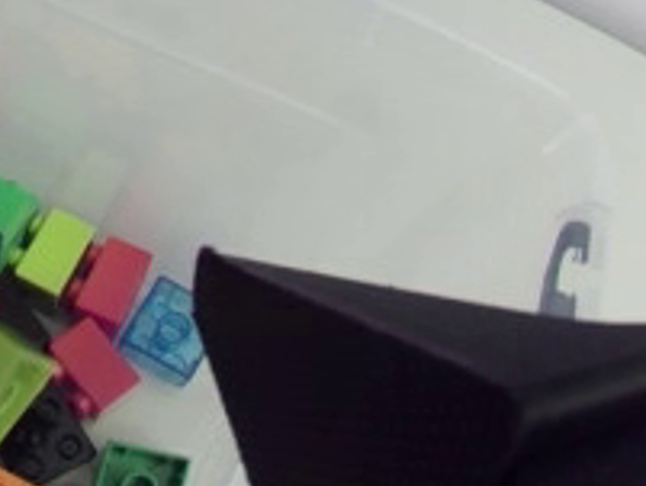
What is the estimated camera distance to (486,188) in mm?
200

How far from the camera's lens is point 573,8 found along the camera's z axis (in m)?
0.490

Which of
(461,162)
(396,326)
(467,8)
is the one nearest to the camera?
(396,326)

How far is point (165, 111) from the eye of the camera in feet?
0.695

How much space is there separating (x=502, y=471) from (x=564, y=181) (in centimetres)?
13.0

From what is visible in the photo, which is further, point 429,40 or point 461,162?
point 461,162

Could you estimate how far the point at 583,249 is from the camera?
17.1 cm

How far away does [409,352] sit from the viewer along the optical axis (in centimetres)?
7.0

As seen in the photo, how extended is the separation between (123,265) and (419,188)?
12.3 cm

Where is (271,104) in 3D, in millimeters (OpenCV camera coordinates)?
(-14, -38, 199)

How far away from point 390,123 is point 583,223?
59mm

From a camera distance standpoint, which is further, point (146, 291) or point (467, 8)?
point (467, 8)

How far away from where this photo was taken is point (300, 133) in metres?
0.206

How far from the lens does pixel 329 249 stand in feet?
0.811

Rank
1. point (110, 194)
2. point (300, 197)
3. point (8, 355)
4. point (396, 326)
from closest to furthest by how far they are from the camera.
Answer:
point (396, 326)
point (8, 355)
point (300, 197)
point (110, 194)

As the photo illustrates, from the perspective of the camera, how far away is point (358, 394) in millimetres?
78

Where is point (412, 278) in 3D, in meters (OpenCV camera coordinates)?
(0.029, 0.012, 0.235)

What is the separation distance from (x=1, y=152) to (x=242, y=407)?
0.194 m

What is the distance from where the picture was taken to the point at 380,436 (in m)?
0.075

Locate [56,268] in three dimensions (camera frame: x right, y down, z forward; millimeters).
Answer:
(-99, 11, 263)

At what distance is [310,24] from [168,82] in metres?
0.050

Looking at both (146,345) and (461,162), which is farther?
(146,345)

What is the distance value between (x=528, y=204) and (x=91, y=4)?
0.130 m
